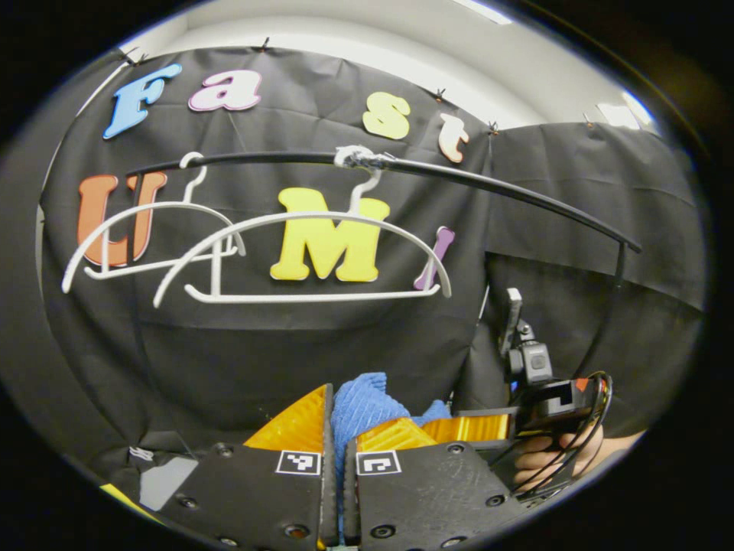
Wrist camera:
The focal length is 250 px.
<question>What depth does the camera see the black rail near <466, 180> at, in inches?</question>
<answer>approximately 8.9 inches</answer>
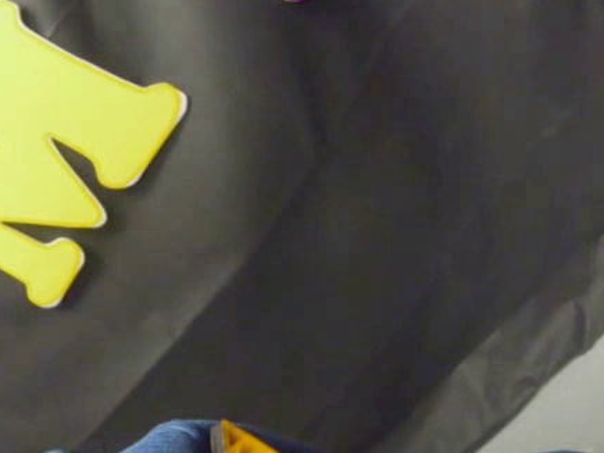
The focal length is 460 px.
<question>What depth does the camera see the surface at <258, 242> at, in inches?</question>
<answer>approximately 23.2 inches</answer>
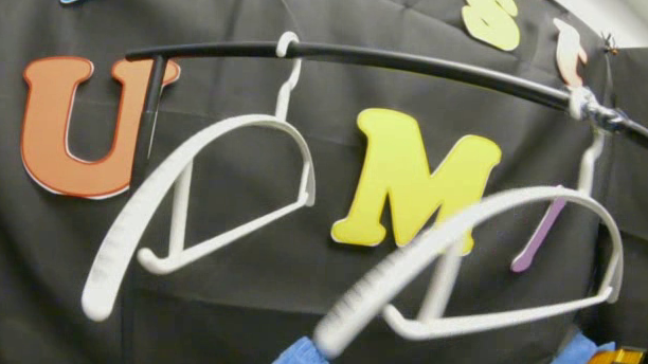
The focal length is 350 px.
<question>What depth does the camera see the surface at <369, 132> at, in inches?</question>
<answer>approximately 22.8 inches</answer>
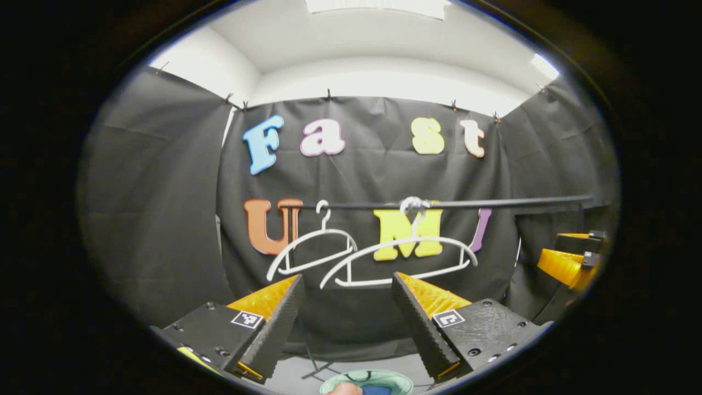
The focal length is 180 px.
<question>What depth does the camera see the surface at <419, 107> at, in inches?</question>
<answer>approximately 31.1 inches</answer>
